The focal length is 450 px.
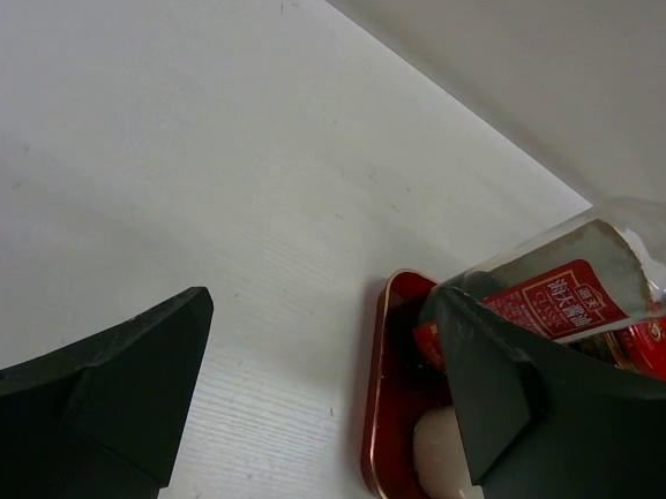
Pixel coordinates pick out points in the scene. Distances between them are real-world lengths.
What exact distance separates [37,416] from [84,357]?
0.076 ft

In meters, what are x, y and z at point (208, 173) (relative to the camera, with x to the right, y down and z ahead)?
(-0.084, -0.052, 0.305)

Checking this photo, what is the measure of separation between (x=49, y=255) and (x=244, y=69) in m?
0.22

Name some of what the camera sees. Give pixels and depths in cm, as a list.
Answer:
- red-labelled bottle [563,293]: 22.8 cm
- tray [381,425]: 29.0 cm

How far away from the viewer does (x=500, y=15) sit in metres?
0.51

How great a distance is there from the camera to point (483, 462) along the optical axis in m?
0.10

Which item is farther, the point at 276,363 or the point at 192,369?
the point at 276,363

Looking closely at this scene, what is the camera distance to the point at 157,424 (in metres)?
0.11

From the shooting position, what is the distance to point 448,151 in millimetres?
496

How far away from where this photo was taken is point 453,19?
0.52 meters

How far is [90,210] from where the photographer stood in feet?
0.82

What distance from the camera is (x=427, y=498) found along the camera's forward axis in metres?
0.29

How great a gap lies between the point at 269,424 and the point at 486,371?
0.610 ft

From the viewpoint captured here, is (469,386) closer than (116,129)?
Yes

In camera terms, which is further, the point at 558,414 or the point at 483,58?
the point at 483,58

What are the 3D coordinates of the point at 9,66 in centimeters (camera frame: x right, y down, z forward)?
(-18.8, -10.7, 25.9)

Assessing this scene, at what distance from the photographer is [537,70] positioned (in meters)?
0.55

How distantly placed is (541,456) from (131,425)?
0.261ft
